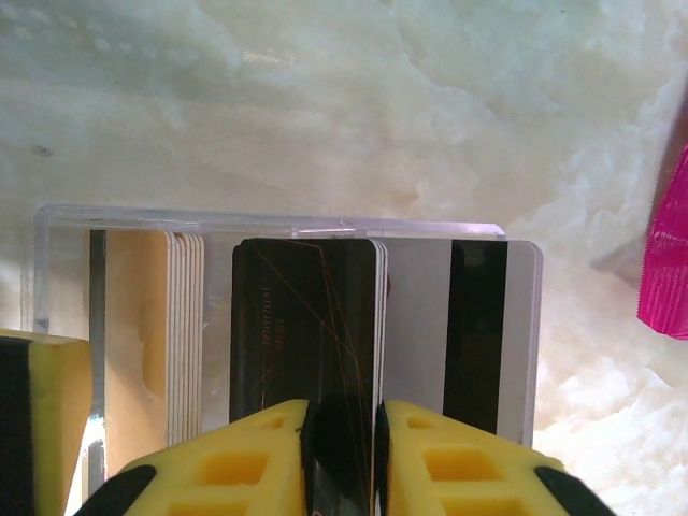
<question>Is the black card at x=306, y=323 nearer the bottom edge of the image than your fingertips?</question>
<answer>Nope</answer>
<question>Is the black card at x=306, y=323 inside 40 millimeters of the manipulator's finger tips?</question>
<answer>Yep</answer>
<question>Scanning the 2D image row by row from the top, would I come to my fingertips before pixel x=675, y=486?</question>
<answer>Yep</answer>
